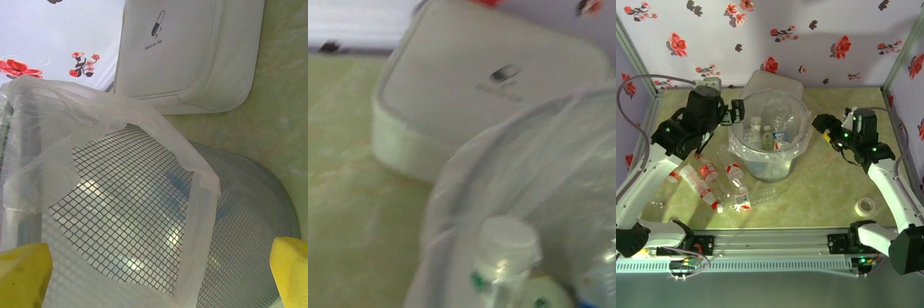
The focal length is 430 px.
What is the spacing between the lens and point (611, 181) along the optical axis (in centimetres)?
31.1

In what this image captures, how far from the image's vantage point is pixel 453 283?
0.581 ft

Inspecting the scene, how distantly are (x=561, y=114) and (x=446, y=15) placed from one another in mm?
349

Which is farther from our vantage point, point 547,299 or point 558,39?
point 558,39

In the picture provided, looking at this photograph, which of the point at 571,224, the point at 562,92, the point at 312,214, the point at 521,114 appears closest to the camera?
the point at 521,114

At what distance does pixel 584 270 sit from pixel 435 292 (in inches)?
8.00

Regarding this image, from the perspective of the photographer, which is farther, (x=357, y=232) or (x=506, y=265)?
(x=357, y=232)

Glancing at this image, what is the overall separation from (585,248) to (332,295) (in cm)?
24.7

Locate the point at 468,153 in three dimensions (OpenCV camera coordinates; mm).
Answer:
(3, 0, 209)

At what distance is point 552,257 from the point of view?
36.9 centimetres

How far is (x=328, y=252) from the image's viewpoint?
1.468ft

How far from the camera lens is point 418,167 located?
1.602 feet

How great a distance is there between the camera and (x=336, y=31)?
0.583 m

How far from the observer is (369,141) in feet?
1.735

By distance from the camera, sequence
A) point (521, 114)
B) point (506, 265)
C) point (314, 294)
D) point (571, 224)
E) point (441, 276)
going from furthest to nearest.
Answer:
point (314, 294) > point (571, 224) > point (506, 265) > point (521, 114) > point (441, 276)

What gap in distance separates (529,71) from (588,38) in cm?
19.6

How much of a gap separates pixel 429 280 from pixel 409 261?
29.8 centimetres

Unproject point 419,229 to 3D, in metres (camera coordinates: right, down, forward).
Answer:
(-0.048, 0.083, 0.484)

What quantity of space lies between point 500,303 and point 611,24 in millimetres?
488

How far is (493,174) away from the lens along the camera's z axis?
22.0cm

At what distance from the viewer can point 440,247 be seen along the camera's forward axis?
0.182 meters

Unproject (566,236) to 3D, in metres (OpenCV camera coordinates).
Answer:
(0.081, 0.065, 0.353)

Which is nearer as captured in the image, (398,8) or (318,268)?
(318,268)
